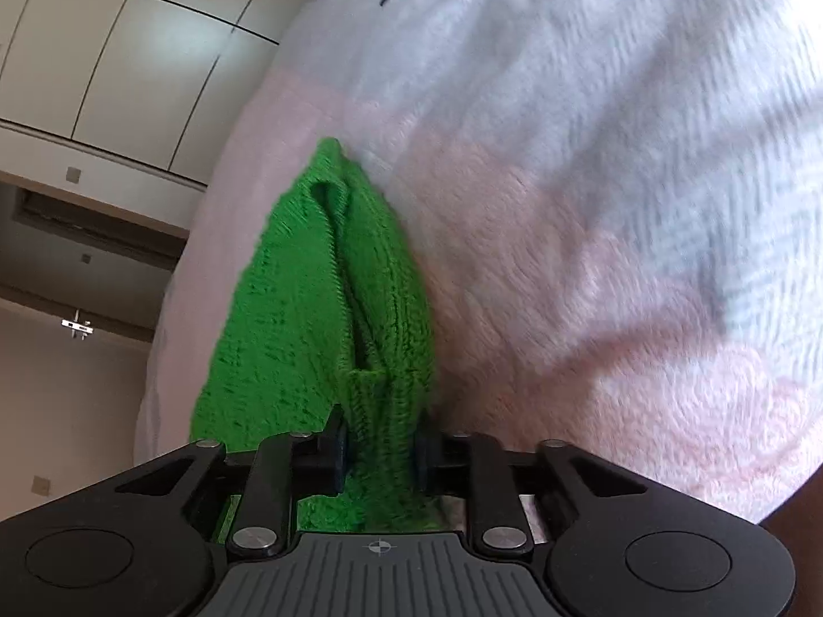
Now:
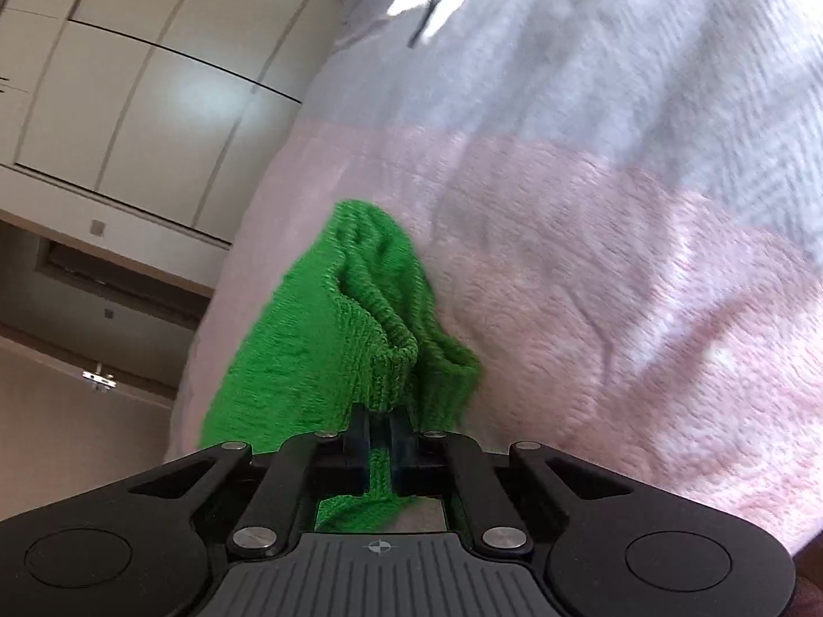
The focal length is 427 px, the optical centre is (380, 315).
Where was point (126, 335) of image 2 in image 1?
[104, 278]
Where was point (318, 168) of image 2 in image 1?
[286, 125]
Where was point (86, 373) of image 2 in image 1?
[64, 322]
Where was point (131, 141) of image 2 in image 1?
[106, 87]
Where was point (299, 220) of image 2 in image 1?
[266, 179]
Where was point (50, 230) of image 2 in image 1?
[27, 180]
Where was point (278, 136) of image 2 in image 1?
[256, 77]
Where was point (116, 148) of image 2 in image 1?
[91, 94]
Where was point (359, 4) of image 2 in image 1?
out of view
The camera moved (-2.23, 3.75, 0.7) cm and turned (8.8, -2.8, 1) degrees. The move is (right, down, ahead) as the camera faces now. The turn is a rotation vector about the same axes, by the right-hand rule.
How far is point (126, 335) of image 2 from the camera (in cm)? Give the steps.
Match in image 1: (104, 278)
Lens distortion: too large to triangulate
Depth by eye: about 294.0 cm
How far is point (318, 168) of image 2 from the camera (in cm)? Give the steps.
Match in image 1: (286, 125)
Lens distortion: too large to triangulate
Depth by eye: about 64.7 cm
